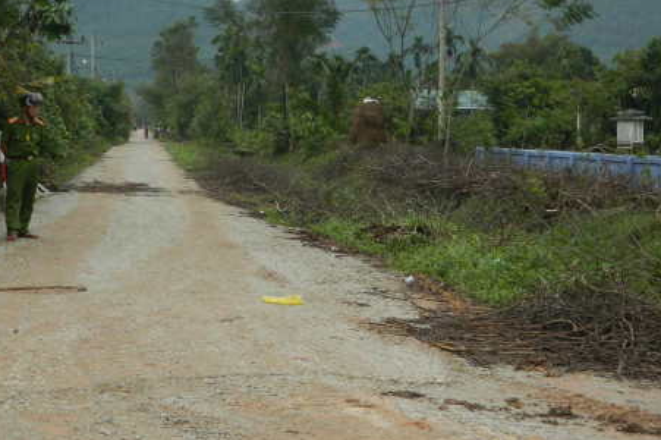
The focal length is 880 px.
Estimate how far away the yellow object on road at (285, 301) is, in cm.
746.5
